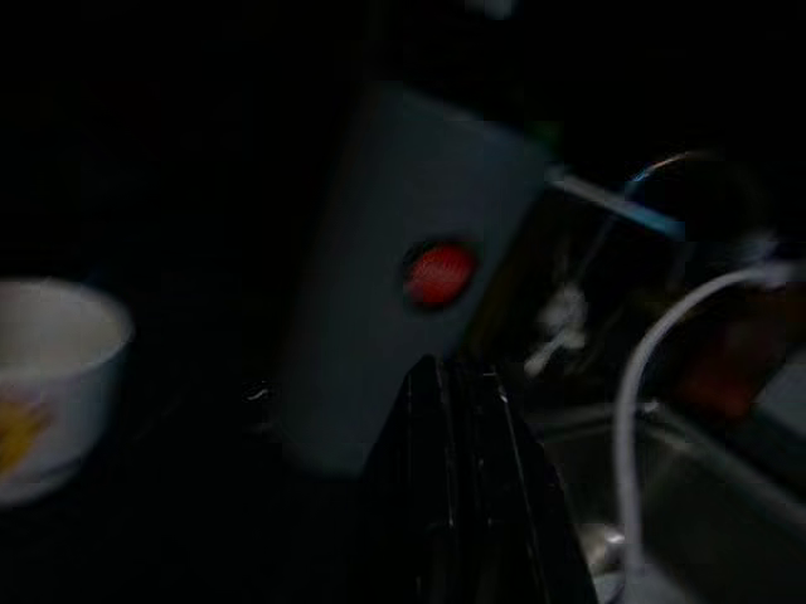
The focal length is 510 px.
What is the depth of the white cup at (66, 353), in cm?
26.1
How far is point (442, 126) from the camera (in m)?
0.247
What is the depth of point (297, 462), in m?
0.334
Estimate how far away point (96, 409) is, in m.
0.246
